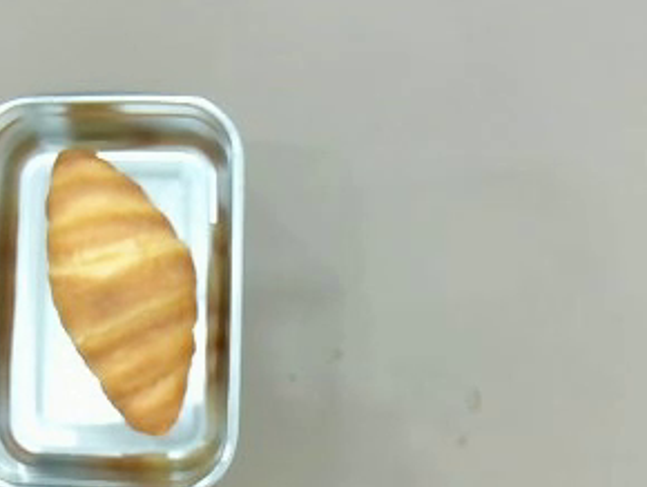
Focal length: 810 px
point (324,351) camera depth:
41.8 cm
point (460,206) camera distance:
43.9 cm
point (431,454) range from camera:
41.9 cm
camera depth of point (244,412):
40.8 cm
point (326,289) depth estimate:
42.2 cm
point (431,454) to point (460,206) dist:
13.3 cm
